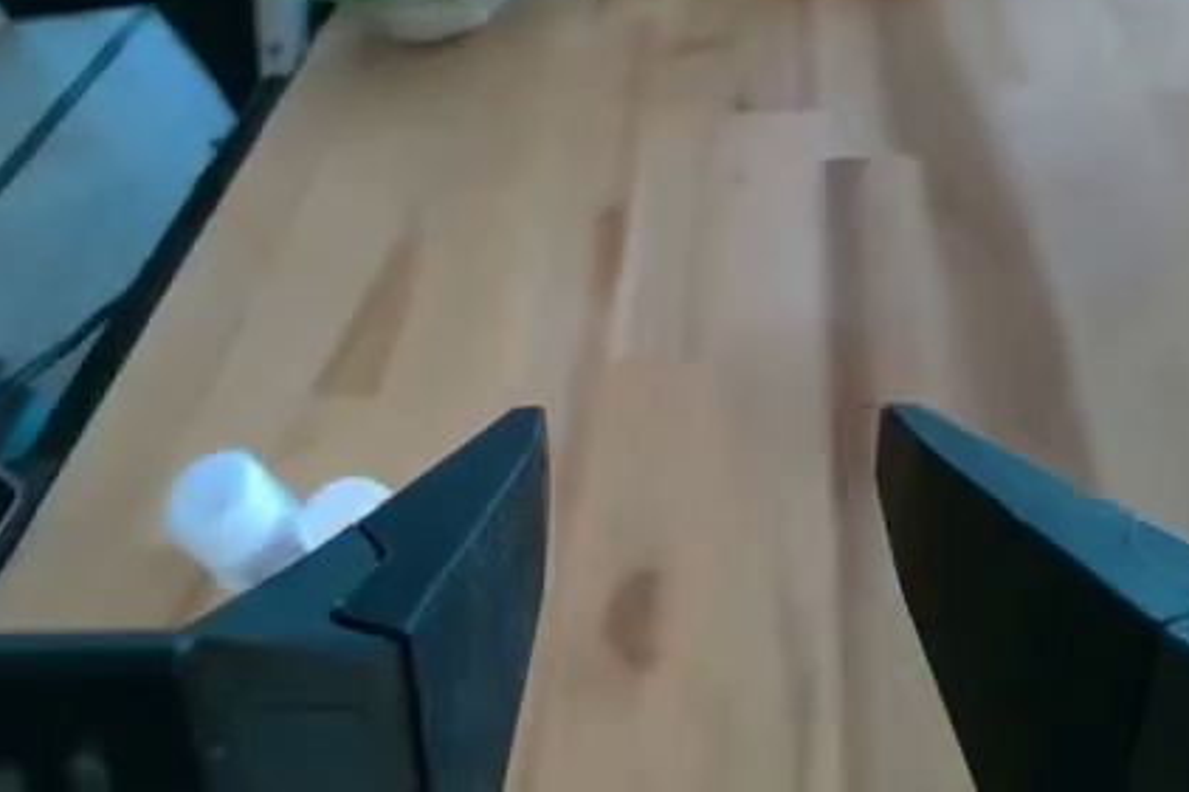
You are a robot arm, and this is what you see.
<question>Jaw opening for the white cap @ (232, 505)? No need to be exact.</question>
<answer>37 mm</answer>
